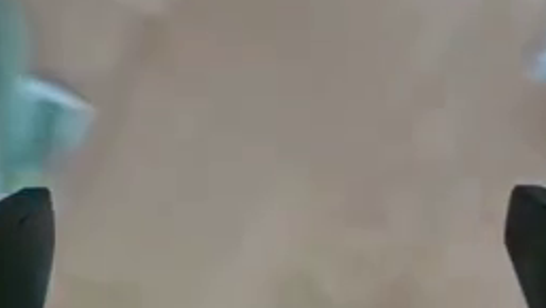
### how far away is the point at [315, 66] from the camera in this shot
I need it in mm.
Around 179 mm.

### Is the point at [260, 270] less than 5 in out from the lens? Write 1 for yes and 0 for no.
0

